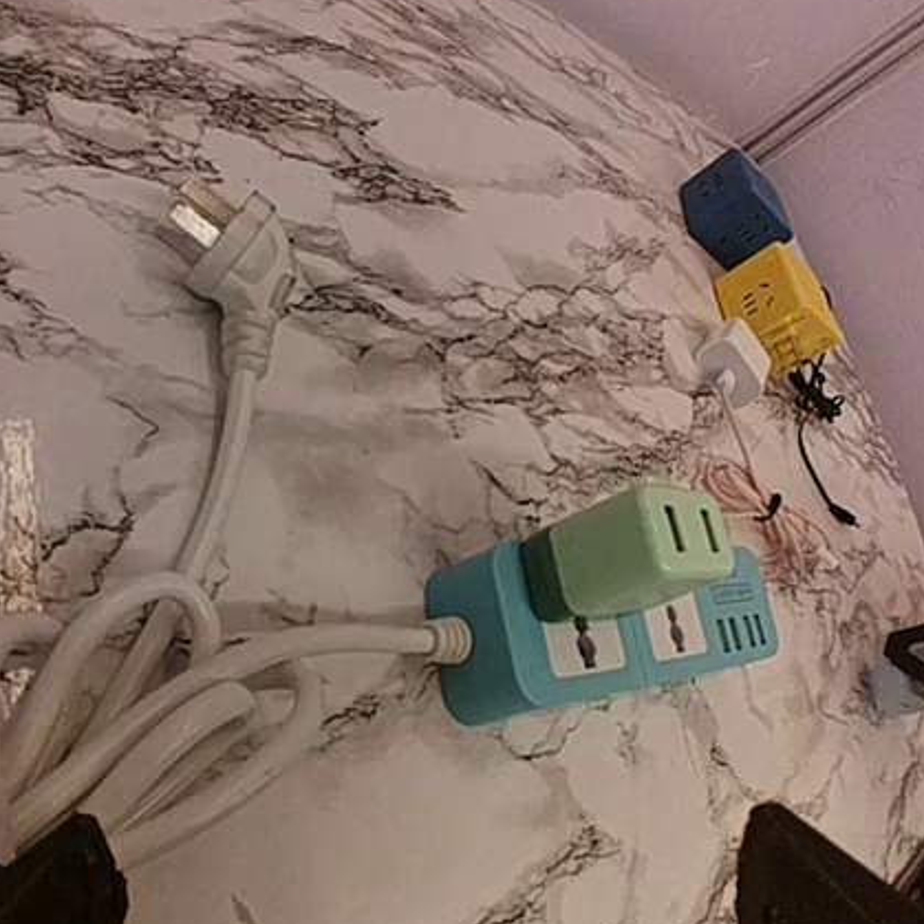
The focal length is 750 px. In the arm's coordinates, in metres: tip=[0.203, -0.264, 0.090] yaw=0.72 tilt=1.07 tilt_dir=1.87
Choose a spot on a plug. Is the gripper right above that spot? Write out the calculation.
Plug: pixel (237, 252)
Spot straight below the gripper: (209, 851)
Error right in the image ~ -0.020 m (measured in the arm's xy plane; from this camera angle, the point appears right of the landing spot)
Error up in the image ~ 0.150 m
Image right, in the arm's axes = (cos(yaw), sin(yaw)) = (cos(0.72), sin(0.72)) = (0.752, 0.659)
Image up, in the arm's axes = (-sin(yaw), cos(yaw)) = (-0.659, 0.752)
Move = error right * image right + error up * image up = -0.020 * (0.752, 0.659) + 0.150 * (-0.659, 0.752) = (-0.114, 0.100) m
Goal = tip + move = (0.203, -0.264) + (-0.114, 0.100) = (0.089, -0.164) m
Distance to move = sqrt((-0.114)**2 + 0.100**2) = 0.152 m
Lined up (within 0.02 m)? 0.152 >= 0.02, so no
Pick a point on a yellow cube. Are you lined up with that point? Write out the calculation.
Yellow cube: pixel (770, 289)
Spot straight below the gripper: (209, 851)
Error right in the image ~ 0.313 m
Error up in the image ~ 0.312 m
Image right, in the arm's axes = (cos(yaw), sin(yaw)) = (cos(0.72), sin(0.72)) = (0.752, 0.659)
Image up, in the arm's axes = (-sin(yaw), cos(yaw)) = (-0.659, 0.752)
Move = error right * image right + error up * image up = 0.313 * (0.752, 0.659) + 0.312 * (-0.659, 0.752) = (0.030, 0.441) m
Goal = tip + move = (0.203, -0.264) + (0.030, 0.441) = (0.233, 0.177) m
Distance to move = sqrt(0.030**2 + 0.441**2) = 0.442 m
Lined up (within 0.02 m)? 0.442 >= 0.02, so no
